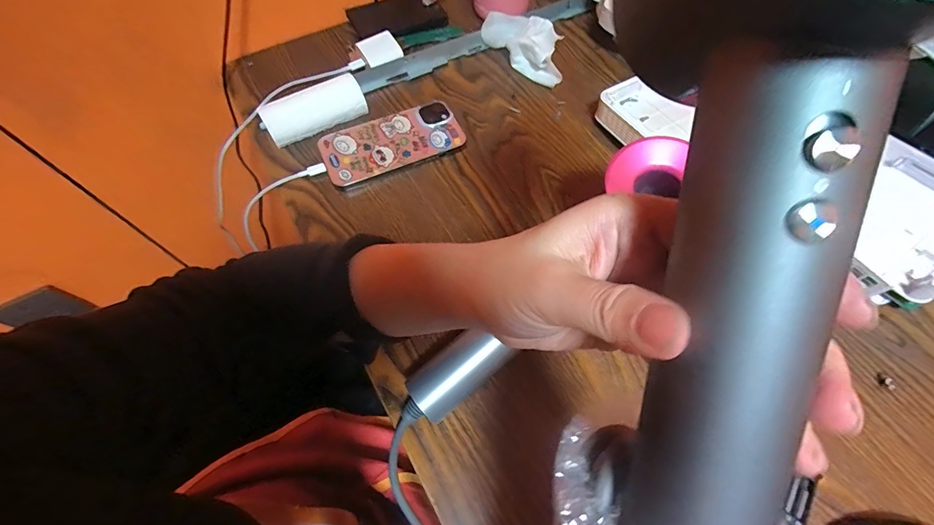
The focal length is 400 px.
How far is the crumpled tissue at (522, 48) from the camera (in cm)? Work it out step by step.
Opposite edges: (482, 23), (562, 78)
Physical span across the view ≈ 11.7 cm
Span in the image = √((562 - 482)² + (78 - 23)²) = 97 px
Depth = focal length × physical span / span in the image = 400 × 11.7 / 97 = 48.2 cm
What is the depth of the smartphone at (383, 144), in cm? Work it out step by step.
Opposite edges: (324, 164), (456, 119)
Physical span across the view ≈ 14.7 cm
Span in the image = √((456 - 324)² + (164 - 119)²) = 139 px
Depth = focal length × physical span / span in the image = 400 × 14.7 / 139 = 42.3 cm
